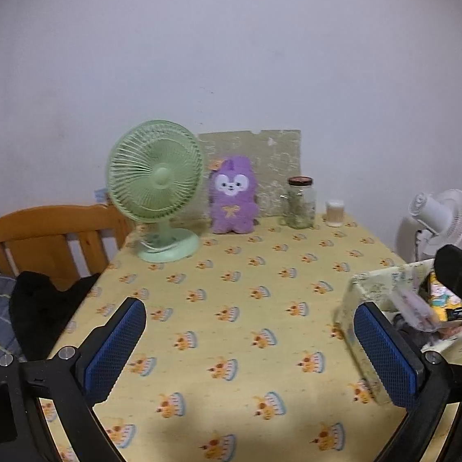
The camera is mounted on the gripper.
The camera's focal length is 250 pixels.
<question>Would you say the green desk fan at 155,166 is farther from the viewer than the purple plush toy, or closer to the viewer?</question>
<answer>Closer.</answer>
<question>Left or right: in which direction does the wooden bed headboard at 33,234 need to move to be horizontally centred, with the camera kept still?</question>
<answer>Right.</answer>
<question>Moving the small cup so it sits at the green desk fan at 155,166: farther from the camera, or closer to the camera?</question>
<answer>Closer.</answer>
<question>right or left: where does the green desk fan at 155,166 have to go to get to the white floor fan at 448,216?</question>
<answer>Right.</answer>
